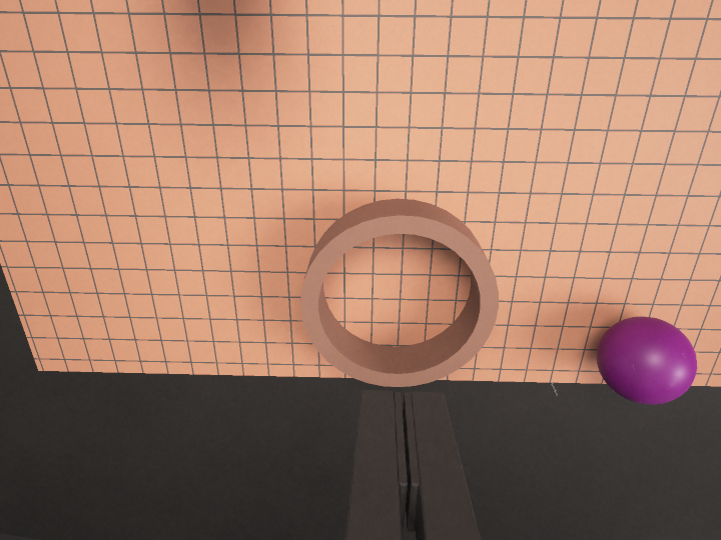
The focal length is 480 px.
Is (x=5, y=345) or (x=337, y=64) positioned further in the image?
(x=5, y=345)

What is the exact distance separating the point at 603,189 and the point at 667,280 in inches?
2.49

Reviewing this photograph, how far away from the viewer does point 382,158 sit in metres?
0.22

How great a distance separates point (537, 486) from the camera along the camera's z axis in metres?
0.31

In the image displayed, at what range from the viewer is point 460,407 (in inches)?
11.02

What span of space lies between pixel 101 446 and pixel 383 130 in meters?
0.26

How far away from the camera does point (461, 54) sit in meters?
0.20

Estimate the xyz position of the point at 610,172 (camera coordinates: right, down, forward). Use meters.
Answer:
(0.114, -0.045, 0.217)

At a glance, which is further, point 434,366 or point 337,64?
point 434,366

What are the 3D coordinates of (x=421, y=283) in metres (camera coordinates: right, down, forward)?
(0.031, 0.007, 0.245)

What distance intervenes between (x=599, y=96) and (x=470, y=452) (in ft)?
0.69

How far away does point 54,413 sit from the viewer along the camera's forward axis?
29.0 cm

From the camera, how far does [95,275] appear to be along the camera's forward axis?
24.7cm

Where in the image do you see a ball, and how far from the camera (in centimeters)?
[646, 360], 21.7 centimeters

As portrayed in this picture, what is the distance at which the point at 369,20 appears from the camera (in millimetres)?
193

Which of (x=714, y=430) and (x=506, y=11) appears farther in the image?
(x=714, y=430)

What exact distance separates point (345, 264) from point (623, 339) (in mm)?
138

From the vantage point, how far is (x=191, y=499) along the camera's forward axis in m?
0.32
